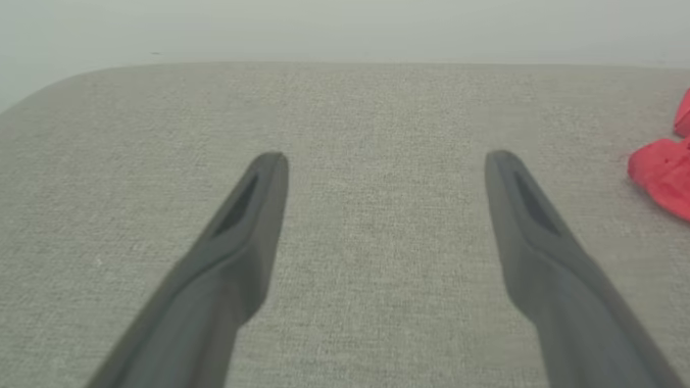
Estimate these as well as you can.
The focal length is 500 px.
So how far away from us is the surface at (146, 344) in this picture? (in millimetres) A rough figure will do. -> about 70 mm
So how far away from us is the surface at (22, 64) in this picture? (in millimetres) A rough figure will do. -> about 712 mm
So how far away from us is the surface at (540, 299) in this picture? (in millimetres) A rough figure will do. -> about 78 mm
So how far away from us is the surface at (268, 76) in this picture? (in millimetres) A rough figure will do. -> about 442 mm
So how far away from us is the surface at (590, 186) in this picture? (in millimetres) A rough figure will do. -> about 276 mm
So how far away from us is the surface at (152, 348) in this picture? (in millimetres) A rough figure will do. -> about 69 mm
